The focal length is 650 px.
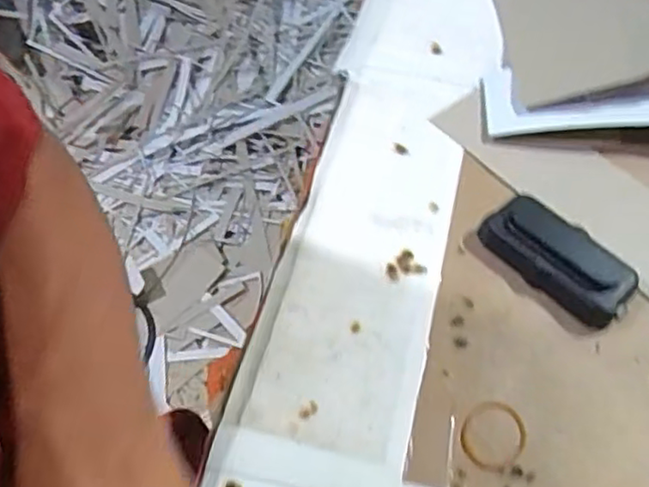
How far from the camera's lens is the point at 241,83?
1491 mm

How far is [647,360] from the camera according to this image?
1.366ft

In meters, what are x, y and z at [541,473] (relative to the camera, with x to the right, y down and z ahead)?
(0.126, 0.134, 0.371)

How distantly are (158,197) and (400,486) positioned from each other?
111.4 cm

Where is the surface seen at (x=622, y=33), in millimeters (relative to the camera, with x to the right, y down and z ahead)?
(246, -173, 541)

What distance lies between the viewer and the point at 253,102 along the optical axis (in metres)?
1.466

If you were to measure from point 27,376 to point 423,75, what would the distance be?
41.9 centimetres

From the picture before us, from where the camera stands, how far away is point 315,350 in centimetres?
41.6

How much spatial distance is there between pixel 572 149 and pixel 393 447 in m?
0.281

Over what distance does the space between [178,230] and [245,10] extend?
0.560 meters

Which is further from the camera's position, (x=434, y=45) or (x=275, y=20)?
(x=275, y=20)

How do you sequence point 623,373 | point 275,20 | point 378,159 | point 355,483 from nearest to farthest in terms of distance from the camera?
point 355,483, point 623,373, point 378,159, point 275,20

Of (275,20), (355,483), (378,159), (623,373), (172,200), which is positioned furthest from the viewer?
(275,20)

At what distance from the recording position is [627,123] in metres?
0.496

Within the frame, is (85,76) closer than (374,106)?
No

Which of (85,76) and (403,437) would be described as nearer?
(403,437)

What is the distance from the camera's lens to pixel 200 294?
4.141ft

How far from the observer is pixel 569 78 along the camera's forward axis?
531 millimetres

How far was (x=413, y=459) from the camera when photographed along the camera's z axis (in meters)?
0.376

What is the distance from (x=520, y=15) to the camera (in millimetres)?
602

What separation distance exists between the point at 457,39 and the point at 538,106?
0.357 ft

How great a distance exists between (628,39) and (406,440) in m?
0.378

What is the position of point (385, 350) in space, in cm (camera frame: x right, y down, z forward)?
(3.9, 6.9, 41.5)
